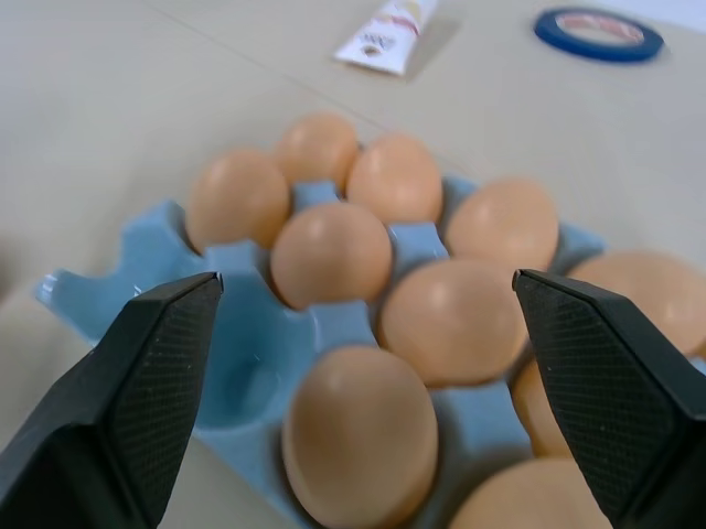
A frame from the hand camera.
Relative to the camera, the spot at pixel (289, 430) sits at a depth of 11cm.
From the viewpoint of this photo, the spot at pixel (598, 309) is 7cm away.
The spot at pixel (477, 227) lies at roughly 17cm from the camera.
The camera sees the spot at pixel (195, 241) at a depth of 17cm.
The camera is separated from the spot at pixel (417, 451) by 11cm.
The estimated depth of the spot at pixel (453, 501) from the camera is 11cm.
